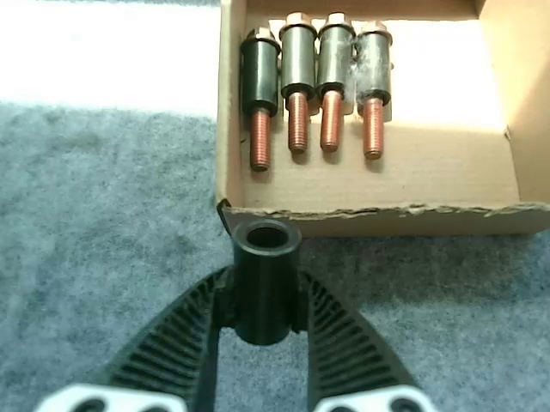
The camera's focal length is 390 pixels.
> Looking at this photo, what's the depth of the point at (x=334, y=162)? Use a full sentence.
The z-distance from the camera to the point at (x=334, y=162) is 194 mm.
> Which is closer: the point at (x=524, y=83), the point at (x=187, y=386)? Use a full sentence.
From the camera's viewpoint, the closer of the point at (x=524, y=83) and the point at (x=187, y=386) is the point at (x=187, y=386).
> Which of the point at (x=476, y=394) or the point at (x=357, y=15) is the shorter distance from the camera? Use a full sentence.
Of the point at (x=476, y=394) and the point at (x=357, y=15), the shallower in depth is the point at (x=476, y=394).
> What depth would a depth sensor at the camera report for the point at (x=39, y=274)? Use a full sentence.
The depth of the point at (x=39, y=274) is 170 mm.
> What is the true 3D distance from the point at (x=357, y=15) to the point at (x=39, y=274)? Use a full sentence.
Taking depth into account, the point at (x=357, y=15) and the point at (x=39, y=274) are 212 mm apart.
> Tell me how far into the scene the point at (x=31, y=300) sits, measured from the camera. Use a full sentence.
The point at (x=31, y=300) sits 166 mm from the camera.
